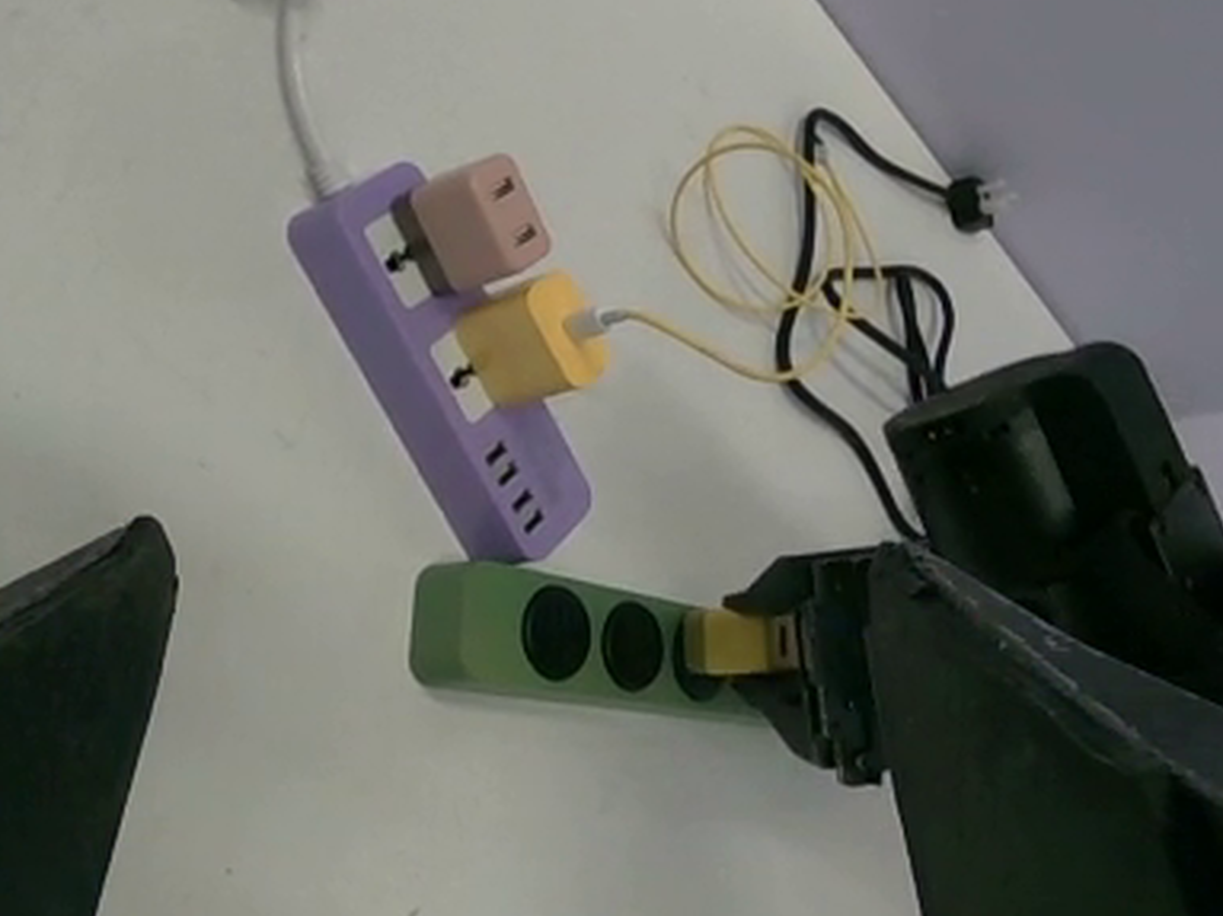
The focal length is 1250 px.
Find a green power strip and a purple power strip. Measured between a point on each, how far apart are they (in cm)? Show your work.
Green power strip: at (496, 630), depth ~ 46.6 cm
Purple power strip: at (512, 489), depth ~ 48.2 cm
Gap across the image ~ 5.2 cm
Depth gap = 48.2 - 46.6 = 1.6 cm
Straight-line distance = sqrt(gap across the image**2 + depth gap**2) = sqrt(5.2**2 + 1.6**2) = 5.4 cm
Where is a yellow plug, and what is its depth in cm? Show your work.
Position in the image: (531, 343)
Edge pixels: (509, 288), (553, 394)
Apparent span = sqrt((553 - 509)**2 + (394 - 288)**2) = 115 px
Real span ~ 4.2 cm
Distance = focal length * real span / apparent span = 1250 * 4.2 / 115 = 45.7 cm
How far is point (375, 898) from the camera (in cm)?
44.1
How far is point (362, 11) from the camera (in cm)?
50.6
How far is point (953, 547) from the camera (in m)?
0.359
